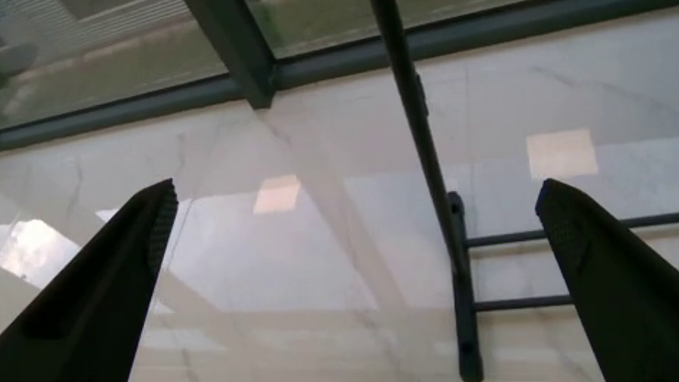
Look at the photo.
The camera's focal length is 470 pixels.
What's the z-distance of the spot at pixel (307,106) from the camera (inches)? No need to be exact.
About 57 in.
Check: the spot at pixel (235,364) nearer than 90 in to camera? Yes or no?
Yes.
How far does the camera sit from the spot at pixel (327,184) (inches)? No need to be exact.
About 49 in.
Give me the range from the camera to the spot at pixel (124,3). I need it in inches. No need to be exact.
About 56 in.
